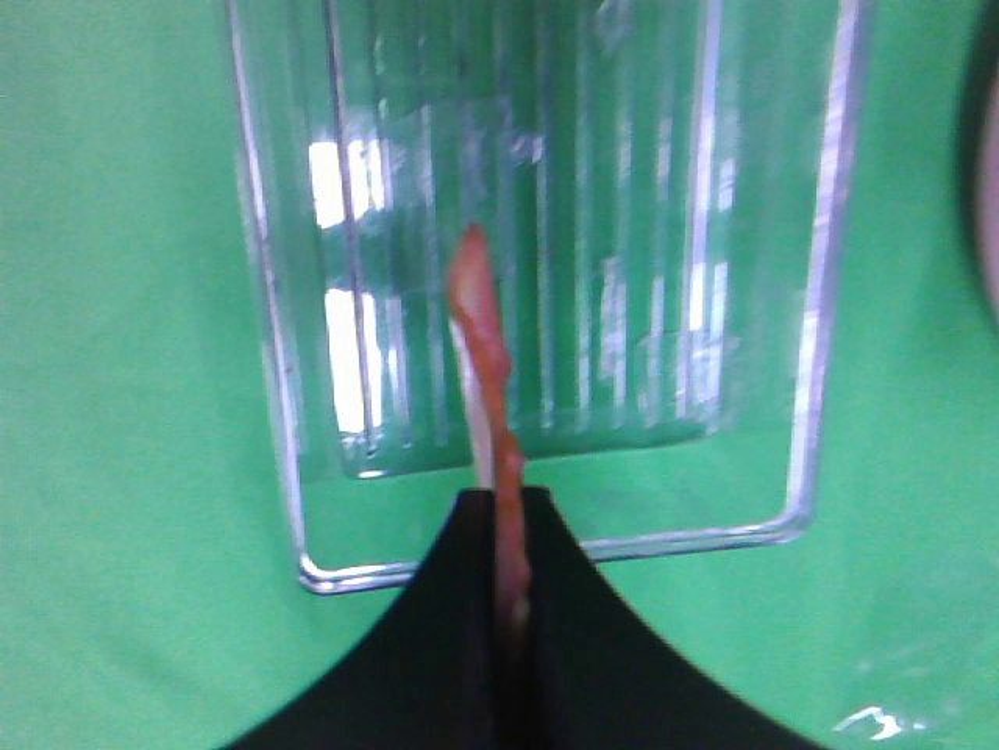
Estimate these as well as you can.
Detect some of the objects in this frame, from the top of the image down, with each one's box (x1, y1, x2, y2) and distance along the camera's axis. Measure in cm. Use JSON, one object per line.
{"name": "clear plastic tray", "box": [228, 0, 865, 592], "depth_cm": 22.0}
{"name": "pink round object", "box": [976, 80, 999, 316], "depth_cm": 21.7}

